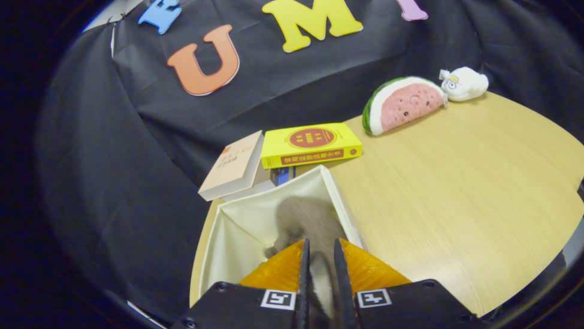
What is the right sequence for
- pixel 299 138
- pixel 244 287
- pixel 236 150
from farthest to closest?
pixel 236 150, pixel 299 138, pixel 244 287

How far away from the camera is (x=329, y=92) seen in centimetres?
73.7

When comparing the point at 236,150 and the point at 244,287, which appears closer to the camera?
the point at 244,287

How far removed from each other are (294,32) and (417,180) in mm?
740

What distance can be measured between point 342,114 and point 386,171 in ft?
1.552

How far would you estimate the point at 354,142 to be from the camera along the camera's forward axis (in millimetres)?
485

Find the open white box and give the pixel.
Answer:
(238, 225)

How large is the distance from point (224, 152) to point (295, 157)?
320 mm

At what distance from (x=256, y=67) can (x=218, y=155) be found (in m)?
0.502

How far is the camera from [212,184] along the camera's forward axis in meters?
0.505

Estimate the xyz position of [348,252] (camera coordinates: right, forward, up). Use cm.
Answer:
(3.5, 11.5, -7.0)

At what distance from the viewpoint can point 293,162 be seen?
0.494 metres

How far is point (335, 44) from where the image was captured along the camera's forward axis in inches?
24.22

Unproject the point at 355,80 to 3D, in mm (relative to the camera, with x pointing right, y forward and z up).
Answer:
(251, 699, 404)

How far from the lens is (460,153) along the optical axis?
0.312 meters

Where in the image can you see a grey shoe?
[304, 219]

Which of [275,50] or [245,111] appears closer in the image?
[275,50]

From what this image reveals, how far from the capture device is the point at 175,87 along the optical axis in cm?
70.6

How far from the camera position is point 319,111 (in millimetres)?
785
